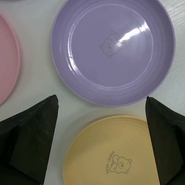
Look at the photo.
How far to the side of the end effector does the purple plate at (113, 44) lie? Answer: Laterally, the purple plate at (113, 44) lies away from the gripper tips by 1.3cm right.
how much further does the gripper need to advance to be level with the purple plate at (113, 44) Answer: Only counting the approach direction, the purple plate at (113, 44) is forward of the fingertip plane by 15.9cm.
